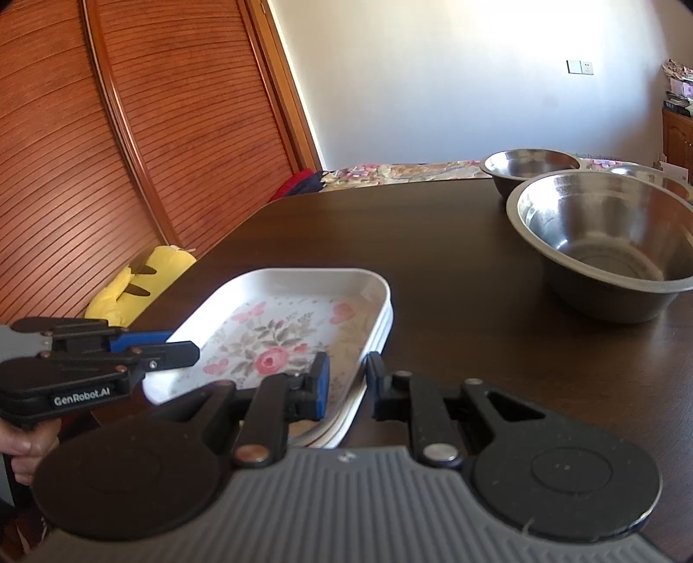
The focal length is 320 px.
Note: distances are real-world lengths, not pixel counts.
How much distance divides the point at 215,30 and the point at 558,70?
66.39 inches

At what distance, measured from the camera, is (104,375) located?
0.409ft

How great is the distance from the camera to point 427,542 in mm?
38

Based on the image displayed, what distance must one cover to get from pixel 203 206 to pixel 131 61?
541 millimetres

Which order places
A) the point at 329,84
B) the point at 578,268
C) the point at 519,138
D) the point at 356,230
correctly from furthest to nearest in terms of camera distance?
the point at 329,84, the point at 519,138, the point at 356,230, the point at 578,268

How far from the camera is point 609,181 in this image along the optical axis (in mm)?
188

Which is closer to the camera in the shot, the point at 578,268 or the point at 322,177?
the point at 578,268

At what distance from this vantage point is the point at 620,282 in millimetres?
110

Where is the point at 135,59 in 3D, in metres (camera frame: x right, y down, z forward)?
(-0.621, -0.659, 0.588)

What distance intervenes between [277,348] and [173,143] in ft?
2.967

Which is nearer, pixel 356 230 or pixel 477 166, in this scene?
pixel 356 230

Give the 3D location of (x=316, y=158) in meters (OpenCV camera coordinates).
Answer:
(-0.236, -0.905, 2.122)

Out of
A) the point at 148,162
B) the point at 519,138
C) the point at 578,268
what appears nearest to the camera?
the point at 578,268

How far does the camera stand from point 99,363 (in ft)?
0.432

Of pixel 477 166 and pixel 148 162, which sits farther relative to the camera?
pixel 477 166

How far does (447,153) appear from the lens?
1.803m

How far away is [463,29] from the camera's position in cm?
126.8

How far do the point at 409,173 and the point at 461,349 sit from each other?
120.3 cm

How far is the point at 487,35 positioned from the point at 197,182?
65.48 inches

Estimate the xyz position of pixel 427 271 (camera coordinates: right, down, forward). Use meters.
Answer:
(0.062, -0.013, 0.254)

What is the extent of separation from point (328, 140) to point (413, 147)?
604 mm

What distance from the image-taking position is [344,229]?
0.361 meters

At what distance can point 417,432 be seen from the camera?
63mm
